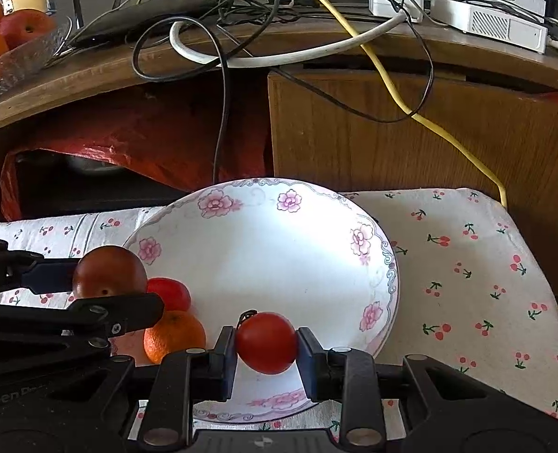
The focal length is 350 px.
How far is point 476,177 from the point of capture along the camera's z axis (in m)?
0.267

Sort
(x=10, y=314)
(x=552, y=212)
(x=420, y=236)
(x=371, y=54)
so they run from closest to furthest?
(x=10, y=314)
(x=371, y=54)
(x=420, y=236)
(x=552, y=212)

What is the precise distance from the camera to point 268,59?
8.38 inches

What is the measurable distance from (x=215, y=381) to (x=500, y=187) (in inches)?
10.69

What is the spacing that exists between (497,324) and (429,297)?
5.1cm

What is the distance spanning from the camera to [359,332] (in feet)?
0.582

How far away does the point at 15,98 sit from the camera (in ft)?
0.775

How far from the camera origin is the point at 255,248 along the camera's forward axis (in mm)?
248

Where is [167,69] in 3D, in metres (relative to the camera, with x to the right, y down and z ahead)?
(-0.080, -0.118, 0.229)

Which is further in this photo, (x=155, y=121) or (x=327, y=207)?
(x=155, y=121)

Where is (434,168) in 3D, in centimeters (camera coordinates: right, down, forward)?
(13.2, -5.1, 27.2)

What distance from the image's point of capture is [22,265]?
5.41 inches

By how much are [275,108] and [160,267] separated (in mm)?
149

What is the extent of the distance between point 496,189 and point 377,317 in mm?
187

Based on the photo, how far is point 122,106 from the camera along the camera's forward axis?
1.197 feet

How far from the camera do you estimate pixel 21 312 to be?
3.65 inches

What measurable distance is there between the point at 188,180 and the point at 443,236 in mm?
253

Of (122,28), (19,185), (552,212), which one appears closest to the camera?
(552,212)

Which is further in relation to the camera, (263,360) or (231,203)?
(231,203)

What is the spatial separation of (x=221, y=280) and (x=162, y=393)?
0.165 m

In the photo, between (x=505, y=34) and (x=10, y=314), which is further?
(x=505, y=34)

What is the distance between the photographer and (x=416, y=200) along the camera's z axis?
0.268m

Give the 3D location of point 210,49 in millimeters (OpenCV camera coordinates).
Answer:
(-49, -131, 228)
